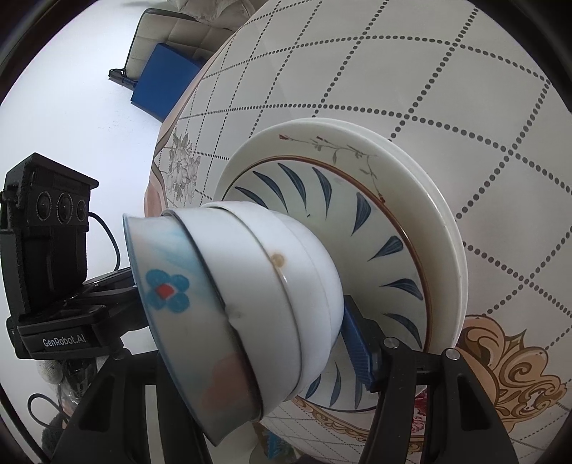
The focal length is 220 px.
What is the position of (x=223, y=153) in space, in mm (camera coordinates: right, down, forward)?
(-70, -102, 231)

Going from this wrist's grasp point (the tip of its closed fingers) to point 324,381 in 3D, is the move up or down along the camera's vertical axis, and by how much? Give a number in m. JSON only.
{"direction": "down", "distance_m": 0.072}

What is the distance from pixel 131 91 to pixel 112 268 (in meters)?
0.776

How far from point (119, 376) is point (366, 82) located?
191 mm

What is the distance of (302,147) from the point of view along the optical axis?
0.102 metres

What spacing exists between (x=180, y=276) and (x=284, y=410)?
34.5 cm

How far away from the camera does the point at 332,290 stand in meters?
0.093

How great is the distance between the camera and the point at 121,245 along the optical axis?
0.640 m

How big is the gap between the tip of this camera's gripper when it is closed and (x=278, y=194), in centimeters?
6.9

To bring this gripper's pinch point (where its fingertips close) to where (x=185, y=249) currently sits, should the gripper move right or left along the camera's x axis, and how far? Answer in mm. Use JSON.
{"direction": "left", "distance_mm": 34}

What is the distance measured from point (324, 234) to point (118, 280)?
0.151 meters

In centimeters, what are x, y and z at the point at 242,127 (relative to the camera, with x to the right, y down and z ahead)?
(-4.1, -11.5, 19.7)

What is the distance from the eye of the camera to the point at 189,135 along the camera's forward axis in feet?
0.961

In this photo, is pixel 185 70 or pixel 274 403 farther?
pixel 185 70

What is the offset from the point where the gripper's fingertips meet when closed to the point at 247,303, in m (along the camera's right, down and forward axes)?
(-0.013, -0.017, -0.062)

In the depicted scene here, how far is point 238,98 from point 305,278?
0.204m

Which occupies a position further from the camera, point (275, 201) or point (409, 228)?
point (275, 201)

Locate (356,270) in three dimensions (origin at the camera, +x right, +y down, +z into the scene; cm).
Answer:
(4.0, 1.6, 11.8)

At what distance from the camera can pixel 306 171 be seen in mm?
109

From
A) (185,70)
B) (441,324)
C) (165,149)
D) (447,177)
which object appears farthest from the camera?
(185,70)

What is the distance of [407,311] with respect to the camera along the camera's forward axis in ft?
0.303

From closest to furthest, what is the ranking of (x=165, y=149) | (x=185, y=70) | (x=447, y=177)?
(x=447, y=177) → (x=165, y=149) → (x=185, y=70)

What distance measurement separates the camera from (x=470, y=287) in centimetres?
8.8

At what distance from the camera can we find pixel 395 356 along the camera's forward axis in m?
0.069

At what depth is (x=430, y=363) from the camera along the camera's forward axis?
0.214ft

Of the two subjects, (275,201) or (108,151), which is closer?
(275,201)
